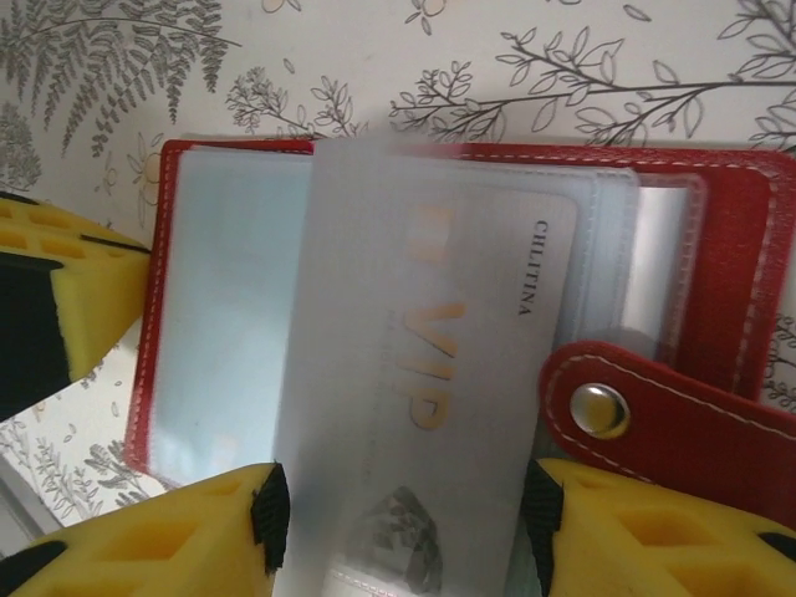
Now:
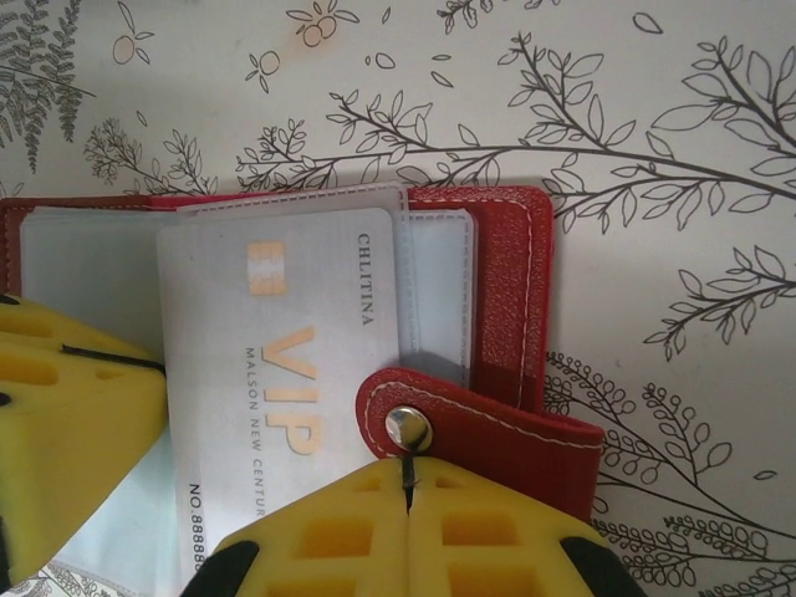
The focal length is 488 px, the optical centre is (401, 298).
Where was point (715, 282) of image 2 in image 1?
out of view
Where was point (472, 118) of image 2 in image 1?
[671, 54]
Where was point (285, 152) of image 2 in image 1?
[446, 95]
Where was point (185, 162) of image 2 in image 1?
[334, 108]
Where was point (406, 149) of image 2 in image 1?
[588, 90]
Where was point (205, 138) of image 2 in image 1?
[357, 84]
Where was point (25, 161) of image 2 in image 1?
[166, 112]
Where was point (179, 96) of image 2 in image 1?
[331, 42]
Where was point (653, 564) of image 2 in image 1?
out of view
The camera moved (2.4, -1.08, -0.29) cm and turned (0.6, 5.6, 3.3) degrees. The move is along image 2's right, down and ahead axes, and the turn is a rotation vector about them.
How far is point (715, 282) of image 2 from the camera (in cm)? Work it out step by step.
Same point in image 1: out of view, so can't triangulate
Estimated depth ≈ 8.0 cm
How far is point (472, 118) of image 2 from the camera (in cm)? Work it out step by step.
Same point in image 1: (671, 54)
Lens distortion: small
Without the rotation = (671, 54) rotated by (-0.6, -5.6, -3.3) degrees = (597, 58)
Disparity in x = 597 - 472 = 125 px
Pixels from centre = 597 - 401 = 196 px
Depth = (focal length · move right - pixels from centre · move ahead) / disparity = (488 · 2.4 - 196 · (-0.29)) / 125 = (1171.2 - (-56.84)) / 125 = 1228.04 / 125 = 9.8 cm
